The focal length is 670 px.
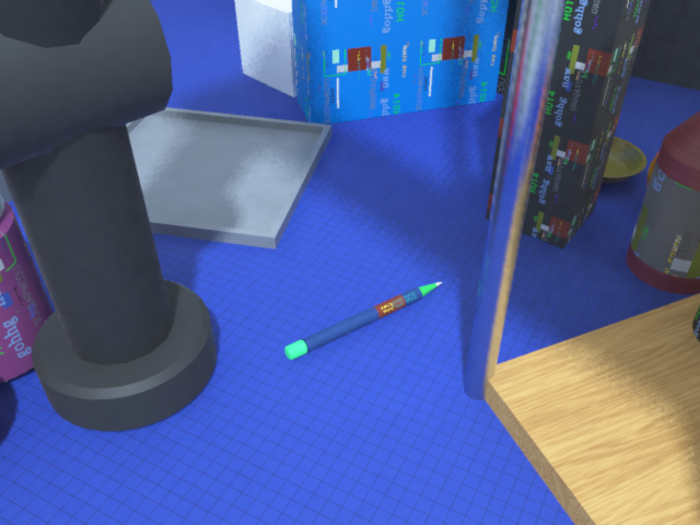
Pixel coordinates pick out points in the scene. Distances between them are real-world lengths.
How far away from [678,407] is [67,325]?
1.100 ft

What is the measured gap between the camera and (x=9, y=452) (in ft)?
1.219

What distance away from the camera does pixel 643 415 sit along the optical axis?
362mm

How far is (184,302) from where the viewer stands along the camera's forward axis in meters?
0.411

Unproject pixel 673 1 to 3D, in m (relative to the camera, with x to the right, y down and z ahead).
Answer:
(0.340, -0.275, 0.688)

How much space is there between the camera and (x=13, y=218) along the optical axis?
0.378 m

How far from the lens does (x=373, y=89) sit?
0.651m

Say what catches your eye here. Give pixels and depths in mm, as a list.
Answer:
- bottle (698, 190): 414 mm
- pen (357, 322): 435 mm
- tray (224, 173): 585 mm

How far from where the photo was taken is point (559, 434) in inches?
13.89

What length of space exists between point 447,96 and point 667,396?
403mm

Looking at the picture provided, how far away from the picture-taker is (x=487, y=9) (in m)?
0.635

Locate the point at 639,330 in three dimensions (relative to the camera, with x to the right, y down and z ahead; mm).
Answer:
(182, 43, 412)

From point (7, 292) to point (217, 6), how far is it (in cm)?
65.8

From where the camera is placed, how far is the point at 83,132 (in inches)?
11.47

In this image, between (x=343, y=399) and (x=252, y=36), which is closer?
(x=343, y=399)

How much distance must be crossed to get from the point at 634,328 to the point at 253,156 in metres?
0.355

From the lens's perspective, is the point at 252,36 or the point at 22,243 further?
the point at 252,36
